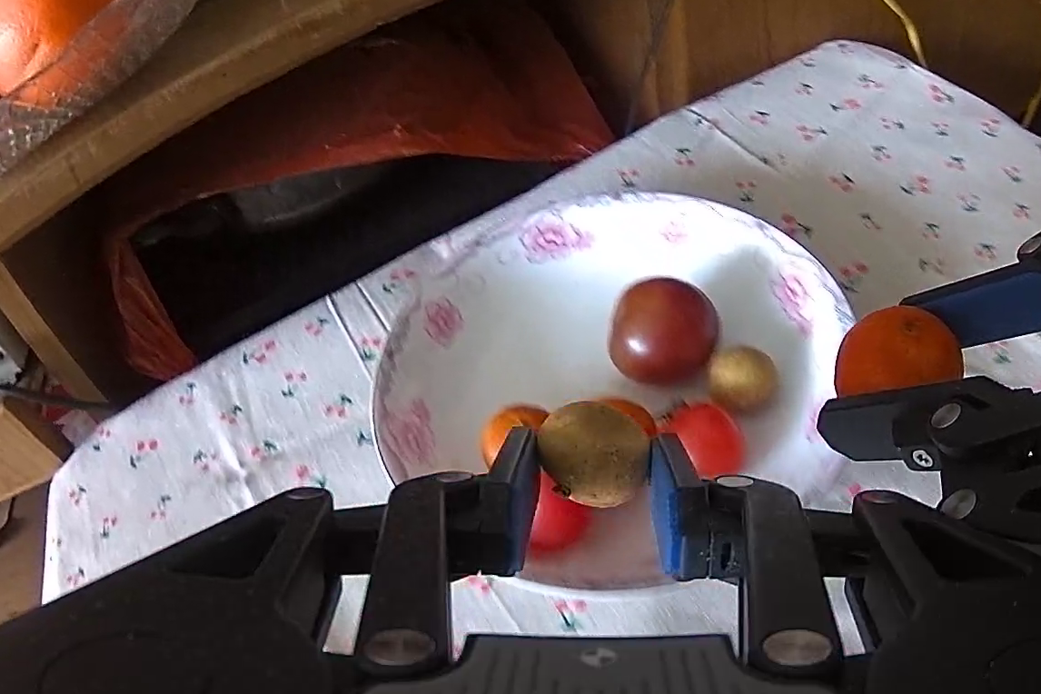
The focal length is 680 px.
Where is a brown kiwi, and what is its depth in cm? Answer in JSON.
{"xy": [594, 447], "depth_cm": 13.8}
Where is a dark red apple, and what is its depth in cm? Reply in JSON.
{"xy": [665, 320], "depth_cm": 23.6}
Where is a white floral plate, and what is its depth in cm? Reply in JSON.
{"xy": [509, 324], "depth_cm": 28.2}
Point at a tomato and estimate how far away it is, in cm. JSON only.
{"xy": [710, 435], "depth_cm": 21.3}
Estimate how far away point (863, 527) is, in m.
0.09
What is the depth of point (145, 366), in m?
0.32
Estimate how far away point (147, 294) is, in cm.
31.9
